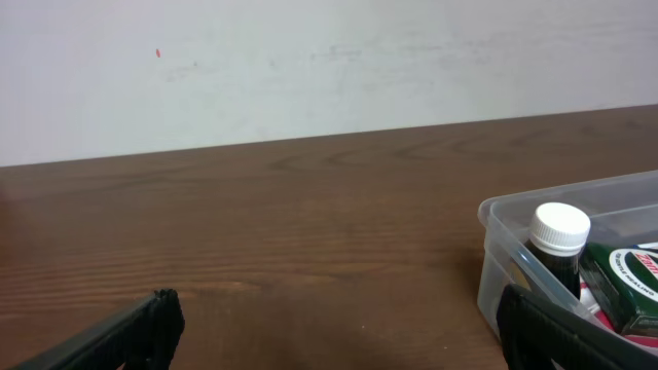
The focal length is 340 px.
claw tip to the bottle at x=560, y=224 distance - 18 cm
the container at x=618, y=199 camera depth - 27 cm
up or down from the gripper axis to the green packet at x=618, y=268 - down
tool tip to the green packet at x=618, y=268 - 25 cm
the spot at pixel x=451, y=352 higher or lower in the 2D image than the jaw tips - lower
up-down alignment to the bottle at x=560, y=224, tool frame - down by 4 cm
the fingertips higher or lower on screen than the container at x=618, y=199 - lower
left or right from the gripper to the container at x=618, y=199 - right
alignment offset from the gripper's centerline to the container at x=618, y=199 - right by 24 cm, down by 6 cm
